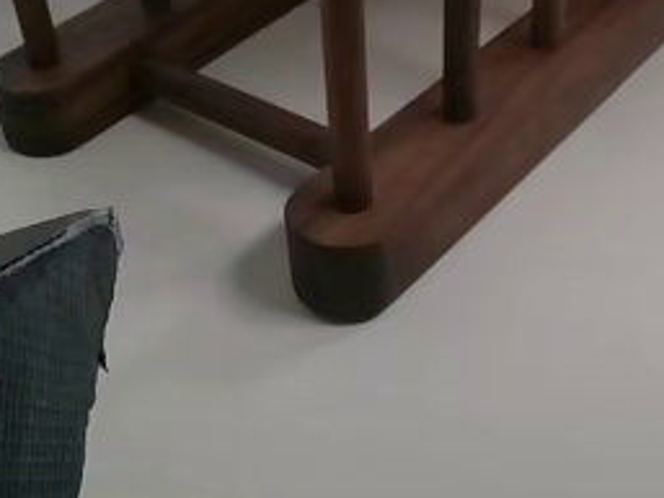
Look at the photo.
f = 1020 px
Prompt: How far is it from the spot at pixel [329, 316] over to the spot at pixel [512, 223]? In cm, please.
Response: Around 5 centimetres.

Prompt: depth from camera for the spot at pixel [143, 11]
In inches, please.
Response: Maybe 11 inches.

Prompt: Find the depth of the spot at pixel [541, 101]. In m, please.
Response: The camera is 0.23 metres from the spot at pixel [541, 101].

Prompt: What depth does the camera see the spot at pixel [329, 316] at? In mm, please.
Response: About 205 millimetres from the camera.

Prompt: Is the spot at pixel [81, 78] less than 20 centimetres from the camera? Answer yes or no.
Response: No

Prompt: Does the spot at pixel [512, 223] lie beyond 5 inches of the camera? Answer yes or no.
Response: Yes

